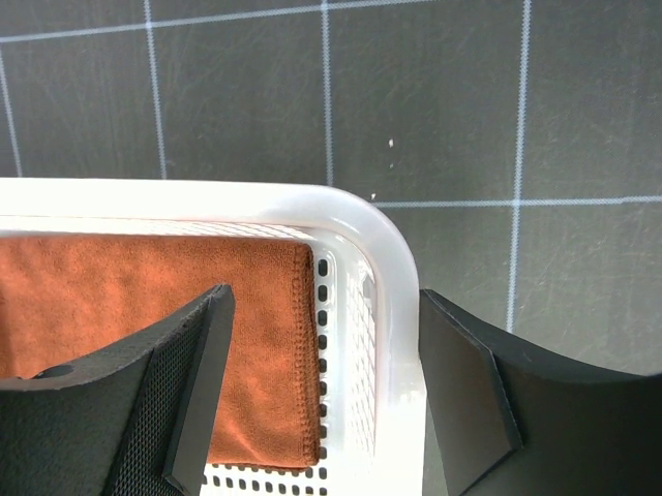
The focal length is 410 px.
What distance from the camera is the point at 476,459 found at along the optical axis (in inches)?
3.57

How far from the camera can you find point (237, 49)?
0.230 meters

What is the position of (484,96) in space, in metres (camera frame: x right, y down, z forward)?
(0.081, -0.082, 0.215)

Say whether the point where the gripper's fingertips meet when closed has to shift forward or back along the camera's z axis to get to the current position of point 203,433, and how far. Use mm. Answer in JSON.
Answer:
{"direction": "back", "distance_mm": 34}

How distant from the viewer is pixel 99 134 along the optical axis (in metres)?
0.252

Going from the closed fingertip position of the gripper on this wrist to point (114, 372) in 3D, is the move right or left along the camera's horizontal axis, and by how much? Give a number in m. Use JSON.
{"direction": "left", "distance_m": 0.037}

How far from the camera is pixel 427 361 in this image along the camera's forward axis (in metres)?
0.133

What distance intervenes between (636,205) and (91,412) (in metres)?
0.256

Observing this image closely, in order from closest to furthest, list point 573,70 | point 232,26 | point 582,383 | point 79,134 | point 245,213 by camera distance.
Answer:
1. point 582,383
2. point 245,213
3. point 573,70
4. point 232,26
5. point 79,134

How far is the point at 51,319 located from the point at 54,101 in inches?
5.42

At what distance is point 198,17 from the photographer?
22.9 cm

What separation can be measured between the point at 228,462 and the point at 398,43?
27.2cm

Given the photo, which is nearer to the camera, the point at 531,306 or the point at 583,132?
the point at 583,132

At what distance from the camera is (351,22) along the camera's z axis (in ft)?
0.714

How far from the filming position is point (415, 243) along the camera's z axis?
0.236 meters

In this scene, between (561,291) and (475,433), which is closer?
(475,433)

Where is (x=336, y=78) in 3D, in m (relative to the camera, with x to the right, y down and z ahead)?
(0.003, -0.096, 0.225)

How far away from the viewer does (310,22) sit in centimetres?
22.1

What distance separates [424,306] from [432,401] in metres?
0.030

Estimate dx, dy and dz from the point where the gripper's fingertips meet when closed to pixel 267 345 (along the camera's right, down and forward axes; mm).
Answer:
(-34, 37, 88)

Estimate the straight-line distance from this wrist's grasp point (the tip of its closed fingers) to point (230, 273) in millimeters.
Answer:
97

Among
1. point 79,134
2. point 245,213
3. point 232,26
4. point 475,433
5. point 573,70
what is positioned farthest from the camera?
point 79,134

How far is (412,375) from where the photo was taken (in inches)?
5.81

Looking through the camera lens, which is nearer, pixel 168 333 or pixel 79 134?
pixel 168 333

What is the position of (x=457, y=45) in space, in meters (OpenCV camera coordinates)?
(0.066, -0.108, 0.212)

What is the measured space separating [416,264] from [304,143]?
0.096 m

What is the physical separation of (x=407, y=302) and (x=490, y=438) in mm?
66
